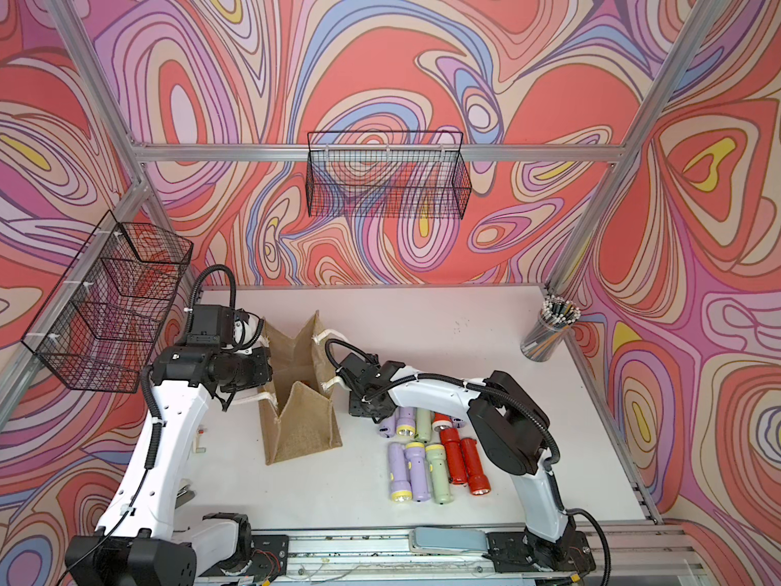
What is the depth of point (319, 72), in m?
0.804
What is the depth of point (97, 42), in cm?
74.5
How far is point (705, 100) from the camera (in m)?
0.717
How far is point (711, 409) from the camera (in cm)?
70.4
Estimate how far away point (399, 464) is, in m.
0.840
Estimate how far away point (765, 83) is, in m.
0.608
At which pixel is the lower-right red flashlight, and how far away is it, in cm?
(479, 482), 81.7 cm
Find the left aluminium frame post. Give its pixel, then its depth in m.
(147, 178), 0.946 m
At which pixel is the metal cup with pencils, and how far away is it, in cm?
(556, 315), 92.0 cm
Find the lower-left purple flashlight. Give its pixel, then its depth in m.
(401, 492), 0.800 m
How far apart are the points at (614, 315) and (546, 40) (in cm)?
65.5
